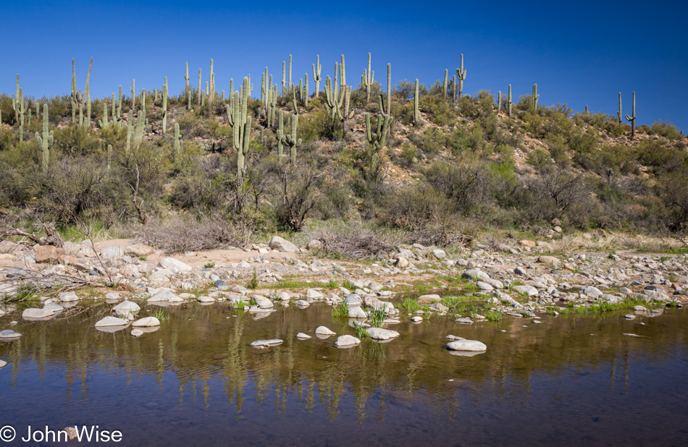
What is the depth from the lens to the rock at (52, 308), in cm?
729.7
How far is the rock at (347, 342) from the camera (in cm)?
577.3
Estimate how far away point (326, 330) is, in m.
6.309
